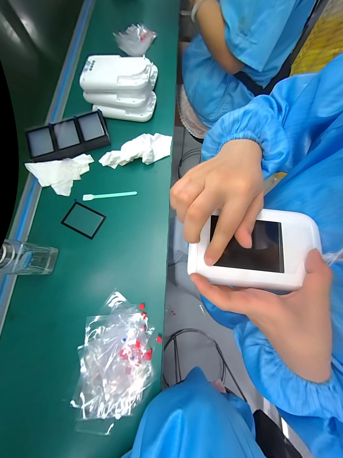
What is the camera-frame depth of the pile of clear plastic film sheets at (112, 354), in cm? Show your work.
Edges: (119, 292), (99, 435)
True size across the view: about 24.2 cm
Apparent size = sqrt((119 - 99)^2 + (435 - 292)^2) = 144 px
Focal length: about 160 px
Distance = focal length * true size / apparent size = 160 * 24.2 / 144 = 26.9 cm
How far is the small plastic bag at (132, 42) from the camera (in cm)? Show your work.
Edges: (113, 34), (156, 34)
True size across the view: about 13.2 cm
Apparent size = 156 - 113 = 43 px
Distance = focal length * true size / apparent size = 160 * 13.2 / 43 = 49.1 cm
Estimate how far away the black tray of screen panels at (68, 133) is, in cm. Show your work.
Edges: (28, 149), (106, 127)
True size across the view: about 19.6 cm
Apparent size = sqrt((106 - 28)^2 + (149 - 127)^2) = 81 px
Distance = focal length * true size / apparent size = 160 * 19.6 / 81 = 38.7 cm
